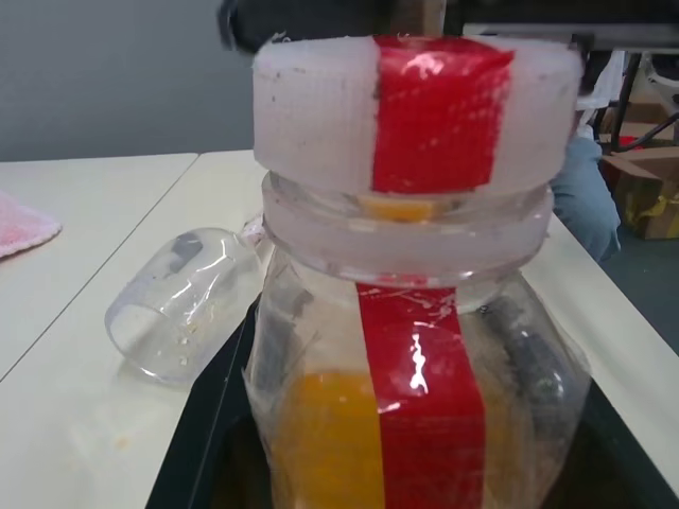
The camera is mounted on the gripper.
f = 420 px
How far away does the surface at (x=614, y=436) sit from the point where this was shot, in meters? Roughly 0.063 meters from the viewpoint.
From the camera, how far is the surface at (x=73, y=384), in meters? That's 0.244 meters.
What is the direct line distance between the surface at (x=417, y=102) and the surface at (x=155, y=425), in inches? It's about 8.6 inches.
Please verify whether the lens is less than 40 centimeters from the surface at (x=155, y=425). yes
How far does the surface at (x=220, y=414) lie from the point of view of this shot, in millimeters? Around 61 millimeters.
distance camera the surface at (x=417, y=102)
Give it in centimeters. About 6.5 centimeters from the camera.
